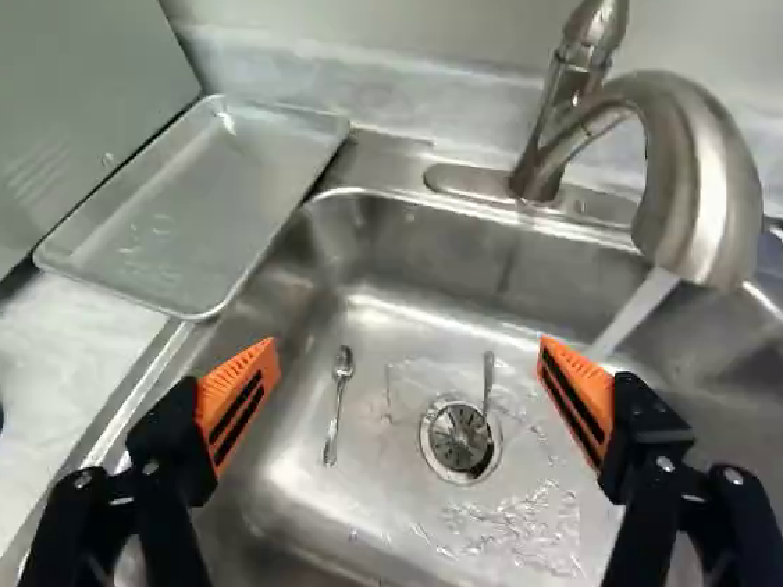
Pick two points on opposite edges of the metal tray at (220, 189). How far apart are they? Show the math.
Real size ≈ 31.8 cm
Endpoints: (116, 291), (303, 110)
Size in the image = √((303 - 116)² + (291 - 110)²) = 260 px
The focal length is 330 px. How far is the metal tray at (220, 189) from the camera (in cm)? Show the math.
Distance = focal length × real size / size in the image = 330 × 31.8 / 260 = 40.4 cm
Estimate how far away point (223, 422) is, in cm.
13.1
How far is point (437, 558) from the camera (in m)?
0.39
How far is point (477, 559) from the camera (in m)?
0.39
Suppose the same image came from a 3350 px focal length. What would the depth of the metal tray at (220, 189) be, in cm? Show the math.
Distance = focal length × real size / size in the image = 3350 × 31.8 / 260 = 409.7 cm
